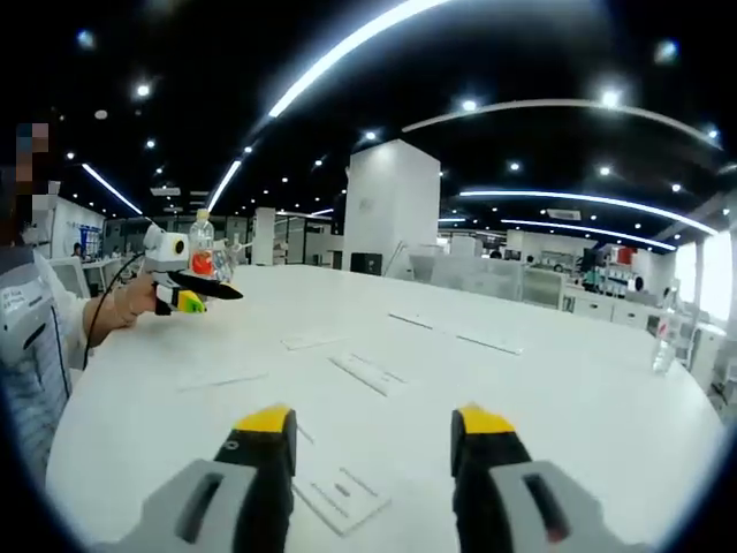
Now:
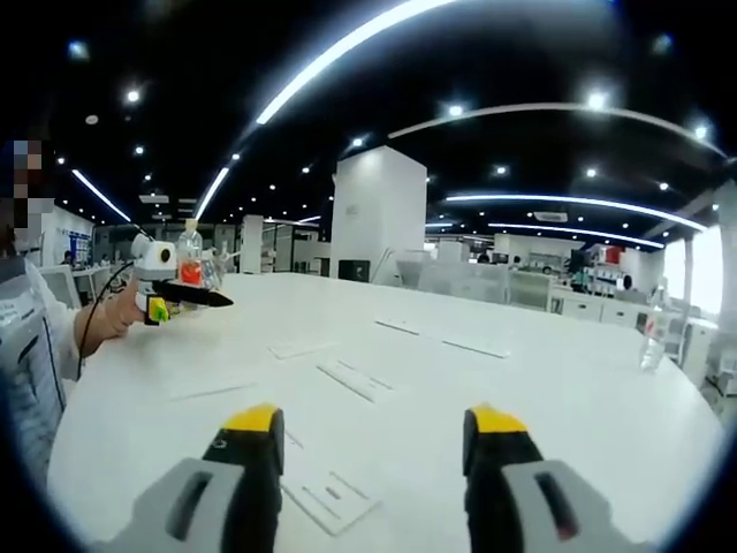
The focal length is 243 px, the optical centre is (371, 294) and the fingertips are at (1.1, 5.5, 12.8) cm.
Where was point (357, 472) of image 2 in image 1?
[368, 469]
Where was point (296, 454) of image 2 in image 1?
[306, 450]
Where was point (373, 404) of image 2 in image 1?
[386, 399]
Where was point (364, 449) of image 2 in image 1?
[376, 445]
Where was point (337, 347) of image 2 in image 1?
[350, 340]
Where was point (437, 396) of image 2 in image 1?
[450, 391]
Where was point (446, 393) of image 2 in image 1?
[459, 388]
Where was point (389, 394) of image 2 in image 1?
[402, 388]
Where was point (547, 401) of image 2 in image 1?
[558, 398]
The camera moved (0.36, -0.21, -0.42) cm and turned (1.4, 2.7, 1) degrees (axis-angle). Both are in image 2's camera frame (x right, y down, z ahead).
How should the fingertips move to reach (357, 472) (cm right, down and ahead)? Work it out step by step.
Same point in image 1: (368, 469)
Lens distortion: too large to triangulate
Depth ≈ 13.3 cm
Right of the camera ≈ -0.9 cm
Down from the camera ≈ 12.2 cm
Offset = (right, down, depth) - fingertips = (-0.9, 12.2, 13.3) - (1.1, 5.5, 12.8) = (-2.0, 6.7, 0.5) cm
Between the fingers? no
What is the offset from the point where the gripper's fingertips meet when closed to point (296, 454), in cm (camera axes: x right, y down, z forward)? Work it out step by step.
Same point in image 1: (306, 450)
Lens distortion: too large to triangulate
Depth ≈ 14.4 cm
Right of the camera ≈ -5.5 cm
Down from the camera ≈ 11.7 cm
Offset = (right, down, depth) - fingertips = (-5.5, 11.7, 14.4) - (1.1, 5.5, 12.8) = (-6.6, 6.2, 1.6) cm
Between the fingers? no
